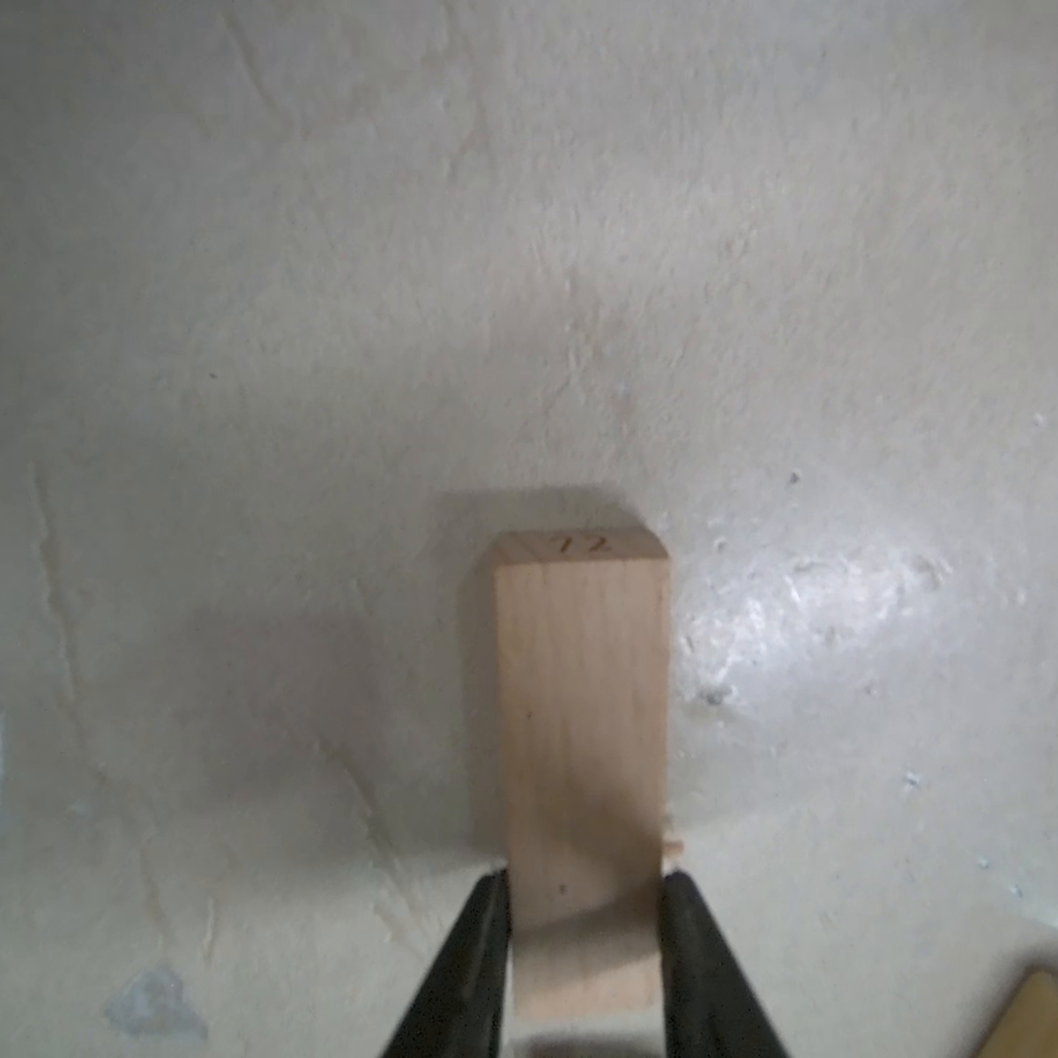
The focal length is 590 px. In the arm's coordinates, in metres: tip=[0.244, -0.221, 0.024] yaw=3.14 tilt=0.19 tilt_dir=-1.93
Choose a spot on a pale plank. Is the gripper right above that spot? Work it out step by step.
Pale plank: at (584, 716)
Spot straight below the gripper: (580, 852)
Gap right in the image ≈ 0.001 m
Gap up in the image ≈ 0.027 m
Image right, in the arm's axes = (cos(yaw), sin(yaw)) = (cos(3.14), sin(3.14)) = (-1.000, 0.002)
Image up, in the arm's axes = (-sin(yaw), cos(yaw)) = (-0.002, -1.000)
Move = gap right × image right + gap up × image up = 0.001 × (-1.000, 0.002) + 0.027 × (-0.002, -1.000) = (-0.001, -0.027) m
New position = tip + move = (0.244, -0.221) + (-0.001, -0.027) = (0.243, -0.248) m
Length of the move = √((-0.001)² + (-0.027)²) = 0.027 m
Lined up (within 0.02 m)? 0.027 ≥ 0.02, so no
